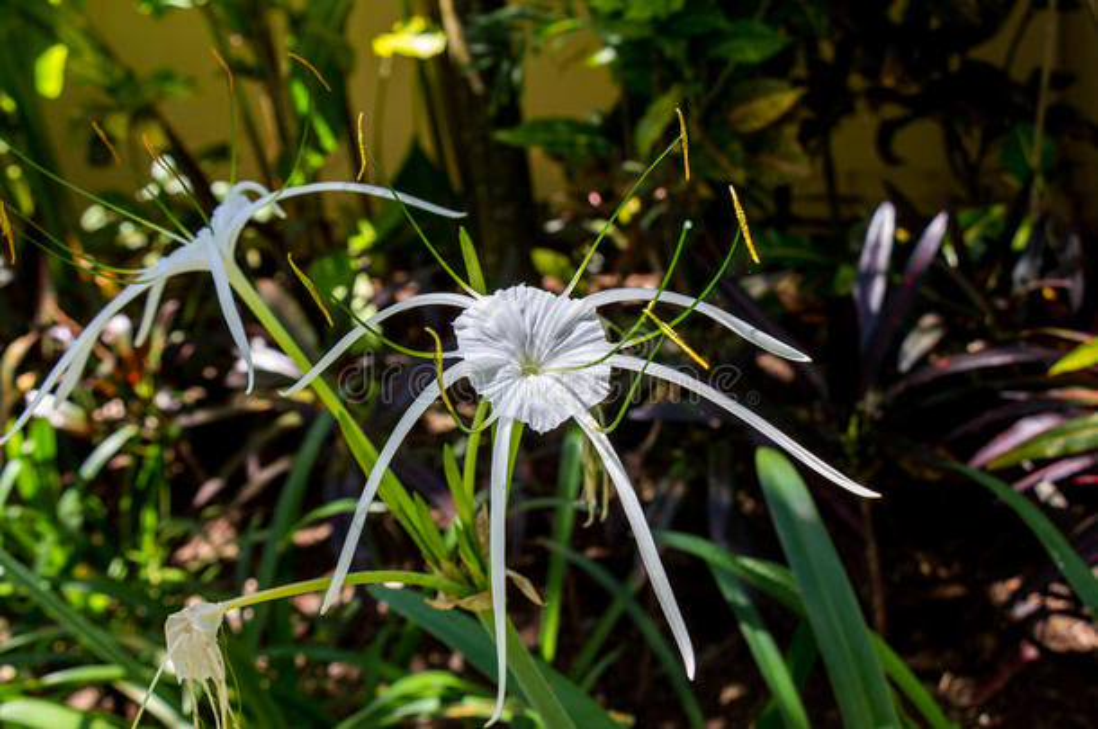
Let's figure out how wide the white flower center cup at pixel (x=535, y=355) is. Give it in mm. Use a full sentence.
For the white flower center cup at pixel (x=535, y=355), the width is 47 millimeters.
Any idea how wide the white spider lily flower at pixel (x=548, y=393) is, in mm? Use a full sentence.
The real-world width of the white spider lily flower at pixel (x=548, y=393) is close to 165 millimeters.
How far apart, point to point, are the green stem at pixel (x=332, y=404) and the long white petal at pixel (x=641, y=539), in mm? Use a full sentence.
Measured in 3D, the distance from the green stem at pixel (x=332, y=404) to the long white petal at pixel (x=641, y=539) is 121 millimeters.
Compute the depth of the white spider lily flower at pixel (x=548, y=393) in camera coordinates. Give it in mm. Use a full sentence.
The white spider lily flower at pixel (x=548, y=393) is at a depth of 400 millimeters.
